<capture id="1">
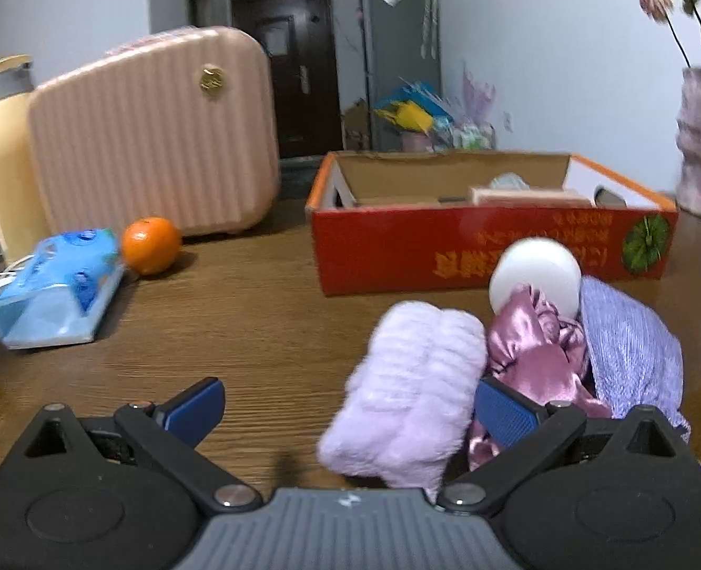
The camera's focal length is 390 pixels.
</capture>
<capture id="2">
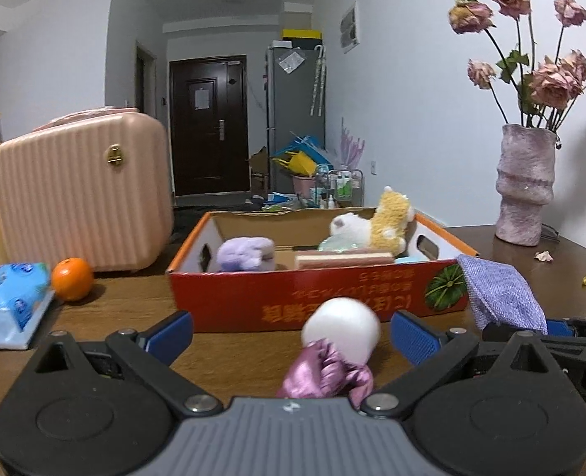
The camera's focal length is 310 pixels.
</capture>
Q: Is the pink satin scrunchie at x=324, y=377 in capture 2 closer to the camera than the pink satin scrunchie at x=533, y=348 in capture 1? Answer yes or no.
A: No.
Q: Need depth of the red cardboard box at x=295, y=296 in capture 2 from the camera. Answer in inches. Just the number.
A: 11.3
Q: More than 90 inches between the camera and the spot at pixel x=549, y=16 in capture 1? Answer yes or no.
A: No.
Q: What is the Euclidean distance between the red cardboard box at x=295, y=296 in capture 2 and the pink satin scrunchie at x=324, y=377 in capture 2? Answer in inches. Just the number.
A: 4.1
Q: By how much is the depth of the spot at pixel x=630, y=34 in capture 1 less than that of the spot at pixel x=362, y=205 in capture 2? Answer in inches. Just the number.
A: 54.1
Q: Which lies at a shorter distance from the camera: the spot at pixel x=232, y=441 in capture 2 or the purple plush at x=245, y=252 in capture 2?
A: spot at pixel x=232, y=441 in capture 2
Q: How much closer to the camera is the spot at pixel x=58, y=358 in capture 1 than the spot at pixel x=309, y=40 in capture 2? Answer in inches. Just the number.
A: 93.8
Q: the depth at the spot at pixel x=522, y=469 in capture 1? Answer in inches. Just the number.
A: 2.6
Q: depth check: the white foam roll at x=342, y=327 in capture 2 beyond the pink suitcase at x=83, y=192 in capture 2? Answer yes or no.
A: No.
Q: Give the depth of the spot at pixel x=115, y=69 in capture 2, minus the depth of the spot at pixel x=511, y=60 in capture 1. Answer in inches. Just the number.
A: 27.1
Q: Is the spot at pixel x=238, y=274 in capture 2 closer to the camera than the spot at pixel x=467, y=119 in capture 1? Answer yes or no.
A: Yes.
